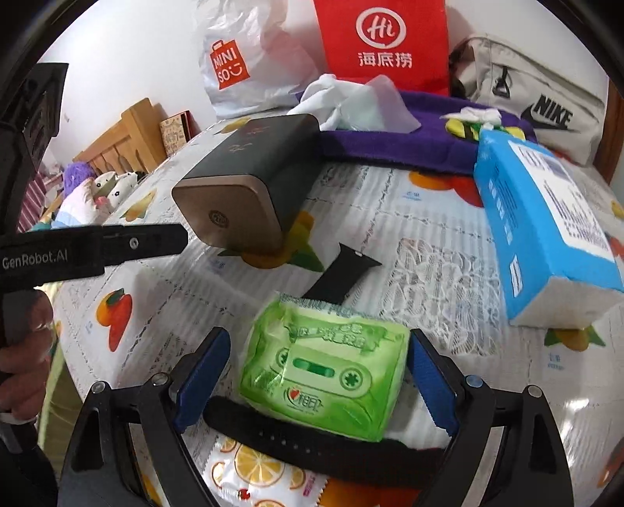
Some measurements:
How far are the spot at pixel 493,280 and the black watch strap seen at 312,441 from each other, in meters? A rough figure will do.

Looks like 0.15 meters.

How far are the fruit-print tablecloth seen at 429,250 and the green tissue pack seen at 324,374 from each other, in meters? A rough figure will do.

Looks like 0.11 meters.

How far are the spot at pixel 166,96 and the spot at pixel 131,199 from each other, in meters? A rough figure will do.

Looks like 0.64 meters.

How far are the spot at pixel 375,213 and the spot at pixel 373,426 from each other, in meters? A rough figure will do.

Looks like 0.15 meters.

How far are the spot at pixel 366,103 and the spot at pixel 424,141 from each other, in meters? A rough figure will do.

Looks like 0.10 meters.

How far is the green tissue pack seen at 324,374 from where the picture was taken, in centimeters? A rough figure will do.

Depth: 9 centimeters.

